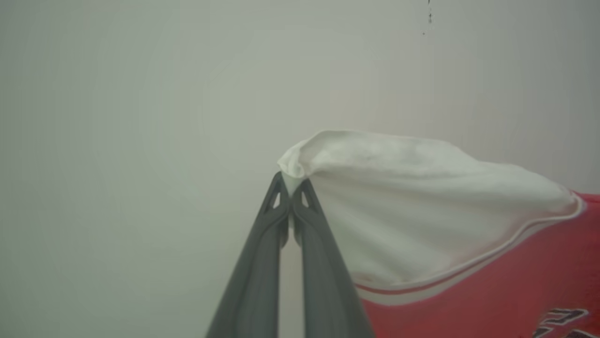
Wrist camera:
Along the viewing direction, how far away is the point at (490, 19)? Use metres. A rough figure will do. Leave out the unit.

0.35

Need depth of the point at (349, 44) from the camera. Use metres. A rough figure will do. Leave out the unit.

0.35

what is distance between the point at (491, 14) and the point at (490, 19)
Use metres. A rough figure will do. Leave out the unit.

0.01

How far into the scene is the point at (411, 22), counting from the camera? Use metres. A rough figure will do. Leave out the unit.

0.34

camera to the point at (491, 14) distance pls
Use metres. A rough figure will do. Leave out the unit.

0.34

